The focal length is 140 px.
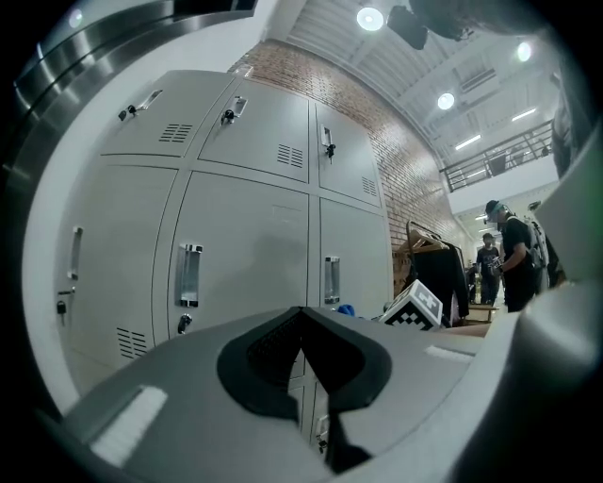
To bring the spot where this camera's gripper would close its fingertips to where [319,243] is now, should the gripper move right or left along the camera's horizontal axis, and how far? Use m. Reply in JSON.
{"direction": "right", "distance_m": 0.034}

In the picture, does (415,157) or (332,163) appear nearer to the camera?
(332,163)

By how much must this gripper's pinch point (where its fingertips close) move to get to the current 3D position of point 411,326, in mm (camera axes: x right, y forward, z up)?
(143, 39, -67)

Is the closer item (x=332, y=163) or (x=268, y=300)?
(x=268, y=300)

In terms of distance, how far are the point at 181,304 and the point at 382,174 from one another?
6.036 ft

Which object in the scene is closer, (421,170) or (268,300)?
(268,300)

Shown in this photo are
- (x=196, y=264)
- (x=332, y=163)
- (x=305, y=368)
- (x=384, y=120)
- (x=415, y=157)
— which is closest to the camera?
(x=196, y=264)

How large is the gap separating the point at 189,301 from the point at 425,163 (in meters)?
4.33

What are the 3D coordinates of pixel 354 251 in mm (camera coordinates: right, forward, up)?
(141, 364, -31)

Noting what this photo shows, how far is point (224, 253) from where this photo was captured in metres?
0.24

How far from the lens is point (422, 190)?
1.96 metres

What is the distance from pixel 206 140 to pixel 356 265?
481 millimetres

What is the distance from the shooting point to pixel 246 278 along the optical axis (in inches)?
9.67

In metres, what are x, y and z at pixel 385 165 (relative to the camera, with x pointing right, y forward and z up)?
(1.039, 1.490, 0.918)

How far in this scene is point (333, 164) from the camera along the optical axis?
0.40m

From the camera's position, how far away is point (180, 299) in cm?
19.0

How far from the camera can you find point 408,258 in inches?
48.09

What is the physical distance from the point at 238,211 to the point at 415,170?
118.23 inches

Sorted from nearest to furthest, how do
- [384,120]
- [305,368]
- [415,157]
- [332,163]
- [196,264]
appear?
1. [196,264]
2. [305,368]
3. [332,163]
4. [384,120]
5. [415,157]

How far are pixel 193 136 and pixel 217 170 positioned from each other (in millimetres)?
122

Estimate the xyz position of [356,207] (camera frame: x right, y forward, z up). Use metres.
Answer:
(0.163, 0.400, 0.097)

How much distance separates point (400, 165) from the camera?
5.657 ft

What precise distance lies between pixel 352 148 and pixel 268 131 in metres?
0.32

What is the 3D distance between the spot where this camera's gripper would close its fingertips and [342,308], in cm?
20.1

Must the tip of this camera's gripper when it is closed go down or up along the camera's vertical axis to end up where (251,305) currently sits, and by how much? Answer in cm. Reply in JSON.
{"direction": "down", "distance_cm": 6.7}

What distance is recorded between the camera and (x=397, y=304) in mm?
173

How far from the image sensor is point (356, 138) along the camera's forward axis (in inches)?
19.41
